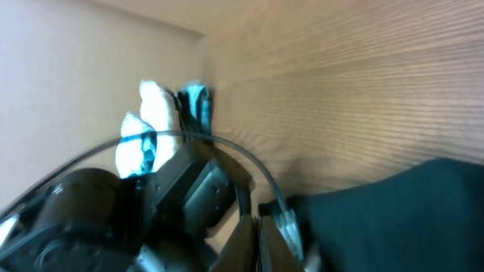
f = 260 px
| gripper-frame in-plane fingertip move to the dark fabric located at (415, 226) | 0.098 m right, 0.048 m down |
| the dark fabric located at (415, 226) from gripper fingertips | 0.120 m |
